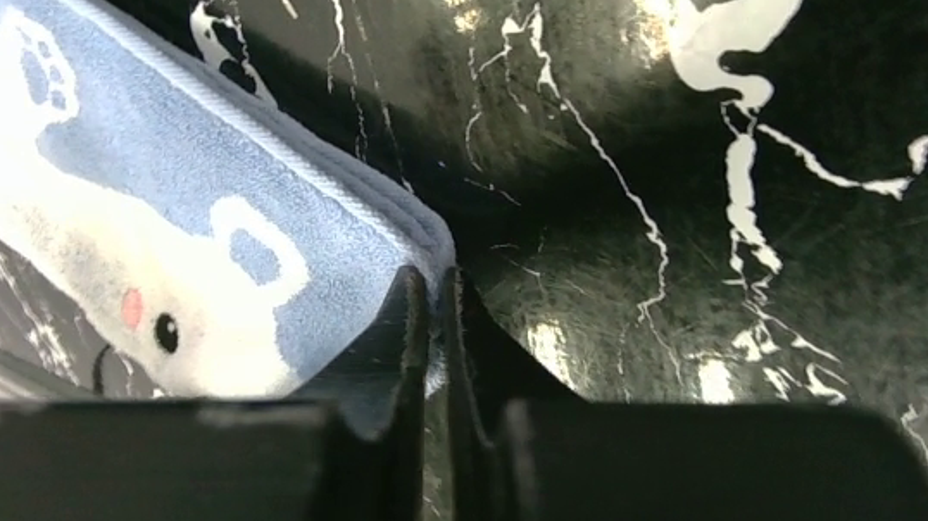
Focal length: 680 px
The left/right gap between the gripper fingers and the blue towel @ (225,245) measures 0.061 meters to the left.
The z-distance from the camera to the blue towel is 0.192 meters.
